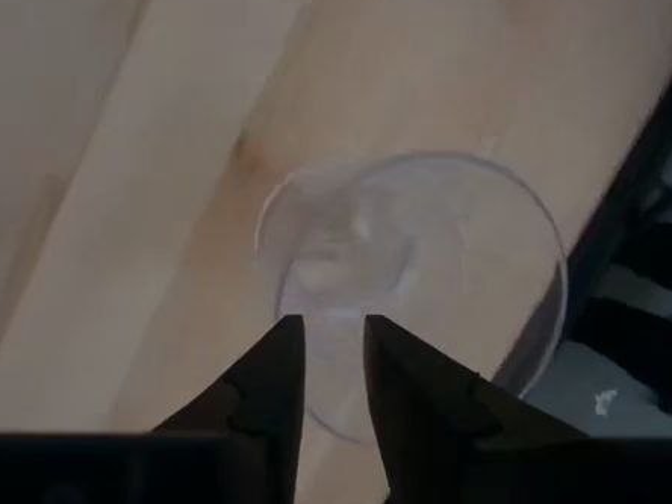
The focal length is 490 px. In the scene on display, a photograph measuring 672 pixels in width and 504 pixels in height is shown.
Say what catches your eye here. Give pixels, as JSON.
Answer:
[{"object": "small clear cup", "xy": [409, 267]}]

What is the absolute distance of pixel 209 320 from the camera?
0.194m

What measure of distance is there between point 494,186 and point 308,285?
0.293 feet

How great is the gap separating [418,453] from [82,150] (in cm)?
15.3

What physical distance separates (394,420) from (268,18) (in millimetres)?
147

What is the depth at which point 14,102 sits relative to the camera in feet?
0.516

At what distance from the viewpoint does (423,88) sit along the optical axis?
196 mm

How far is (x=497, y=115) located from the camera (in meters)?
0.207

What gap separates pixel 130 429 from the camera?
0.196 metres

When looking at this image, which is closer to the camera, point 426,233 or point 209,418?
point 209,418

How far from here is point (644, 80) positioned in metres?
0.221

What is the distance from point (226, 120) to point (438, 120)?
3.31 inches

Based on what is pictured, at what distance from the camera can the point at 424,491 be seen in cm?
7.1

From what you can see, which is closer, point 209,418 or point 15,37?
point 209,418

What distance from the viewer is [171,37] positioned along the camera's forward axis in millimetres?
166

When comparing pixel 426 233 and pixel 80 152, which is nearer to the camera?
pixel 80 152

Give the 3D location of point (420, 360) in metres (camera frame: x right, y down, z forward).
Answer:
(0.013, 0.018, 0.081)

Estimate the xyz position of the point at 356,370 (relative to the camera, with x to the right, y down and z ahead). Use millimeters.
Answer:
(9, 52, 217)
